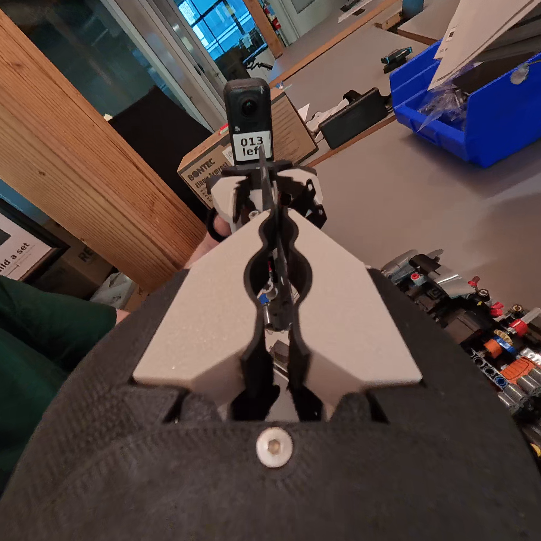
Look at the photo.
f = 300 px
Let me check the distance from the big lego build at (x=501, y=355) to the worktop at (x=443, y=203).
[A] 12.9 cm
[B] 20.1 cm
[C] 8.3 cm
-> [B] 20.1 cm
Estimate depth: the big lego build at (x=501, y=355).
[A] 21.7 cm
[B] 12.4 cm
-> [A] 21.7 cm
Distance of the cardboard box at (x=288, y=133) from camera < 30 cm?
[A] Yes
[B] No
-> [B] No
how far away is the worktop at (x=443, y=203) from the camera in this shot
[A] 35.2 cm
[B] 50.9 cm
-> [A] 35.2 cm
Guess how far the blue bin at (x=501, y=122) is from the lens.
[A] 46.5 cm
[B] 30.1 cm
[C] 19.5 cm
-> [B] 30.1 cm
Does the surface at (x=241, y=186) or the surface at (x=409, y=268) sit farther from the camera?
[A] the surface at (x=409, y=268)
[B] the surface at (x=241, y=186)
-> [A] the surface at (x=409, y=268)
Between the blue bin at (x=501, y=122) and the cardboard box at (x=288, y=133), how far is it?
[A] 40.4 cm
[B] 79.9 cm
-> [A] 40.4 cm
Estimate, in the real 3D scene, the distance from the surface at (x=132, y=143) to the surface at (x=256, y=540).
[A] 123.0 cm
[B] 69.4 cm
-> [A] 123.0 cm
